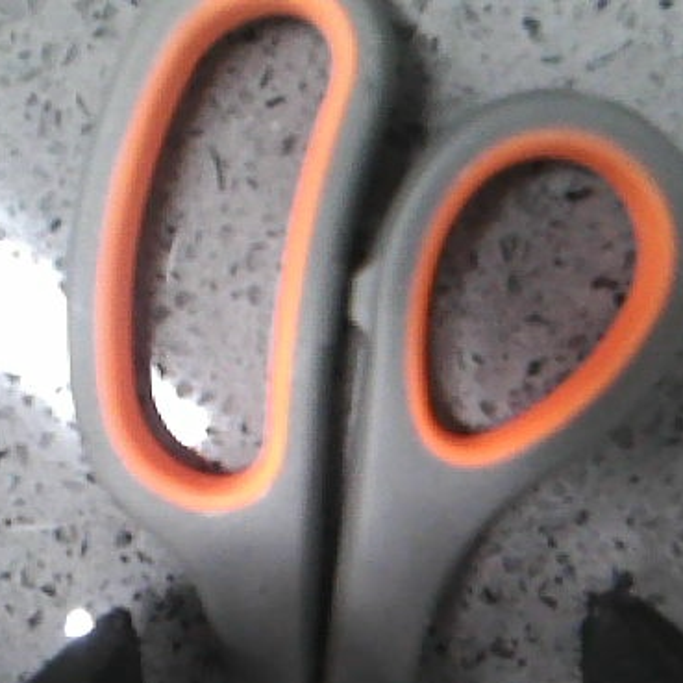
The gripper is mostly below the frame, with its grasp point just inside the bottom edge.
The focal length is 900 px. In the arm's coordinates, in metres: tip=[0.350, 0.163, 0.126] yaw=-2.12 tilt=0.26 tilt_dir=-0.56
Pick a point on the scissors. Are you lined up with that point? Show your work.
Scissors: at (322, 550)
Spot straight below the gripper: (374, 656)
Error right in the image ~ -0.007 m
Error up in the image ~ 0.015 m
Image right, in the arm's axes = (cos(yaw), sin(yaw)) = (cos(-2.12), sin(-2.12)) = (-0.522, -0.853)
Image up, in the arm's axes = (-sin(yaw), cos(yaw)) = (0.853, -0.522)
Move = error right * image right + error up * image up = -0.007 * (-0.522, -0.853) + 0.015 * (0.853, -0.522) = (0.016, -0.002) m
New position = tip + move = (0.350, 0.163) + (0.016, -0.002) = (0.366, 0.161) m
Length of the move = sqrt(0.016**2 + (-0.002)**2) = 0.016 m
Lined up (within 0.02 m)? 0.016 < 0.02, so yes
